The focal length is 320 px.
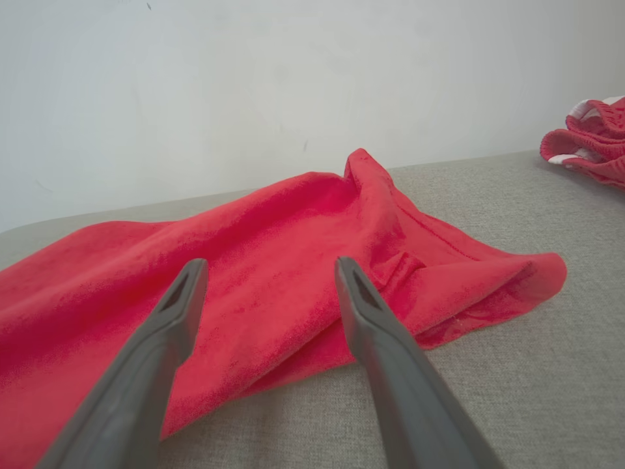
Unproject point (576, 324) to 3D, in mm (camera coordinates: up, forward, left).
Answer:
(-46, 168, -136)

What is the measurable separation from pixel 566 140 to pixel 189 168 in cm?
53.3

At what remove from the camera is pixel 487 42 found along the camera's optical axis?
452 mm

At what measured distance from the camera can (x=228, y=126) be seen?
1.770ft

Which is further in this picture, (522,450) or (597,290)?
(597,290)

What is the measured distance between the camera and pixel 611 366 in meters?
0.147

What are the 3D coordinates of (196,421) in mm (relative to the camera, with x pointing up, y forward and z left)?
(-95, 150, 58)

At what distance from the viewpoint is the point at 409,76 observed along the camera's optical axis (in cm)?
48.1

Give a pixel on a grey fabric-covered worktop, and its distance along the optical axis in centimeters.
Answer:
(581, 312), 17.4 centimeters

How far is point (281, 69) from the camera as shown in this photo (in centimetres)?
49.1

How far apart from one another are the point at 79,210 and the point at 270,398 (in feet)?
2.314

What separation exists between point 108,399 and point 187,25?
1.830ft

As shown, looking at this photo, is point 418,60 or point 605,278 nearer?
point 605,278

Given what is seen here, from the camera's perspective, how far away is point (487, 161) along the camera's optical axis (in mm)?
373

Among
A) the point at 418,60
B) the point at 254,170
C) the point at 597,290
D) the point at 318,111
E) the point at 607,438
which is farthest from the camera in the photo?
the point at 254,170

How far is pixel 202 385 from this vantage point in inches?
5.40

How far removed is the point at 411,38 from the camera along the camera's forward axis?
0.459 metres

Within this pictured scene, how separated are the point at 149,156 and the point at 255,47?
272 millimetres
